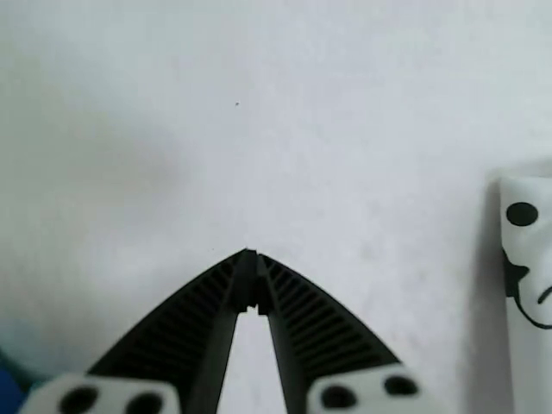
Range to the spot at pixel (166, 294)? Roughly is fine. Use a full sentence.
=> The camera sees the spot at pixel (166, 294) at a depth of 18cm.
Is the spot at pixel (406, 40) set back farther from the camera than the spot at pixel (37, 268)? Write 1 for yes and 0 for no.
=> 0
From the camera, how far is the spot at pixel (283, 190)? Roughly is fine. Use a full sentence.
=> From the lens, the spot at pixel (283, 190) is about 17cm away.
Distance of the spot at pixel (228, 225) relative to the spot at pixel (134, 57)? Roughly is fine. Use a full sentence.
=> Measured point to point, the spot at pixel (134, 57) and the spot at pixel (228, 225) are 8cm apart.
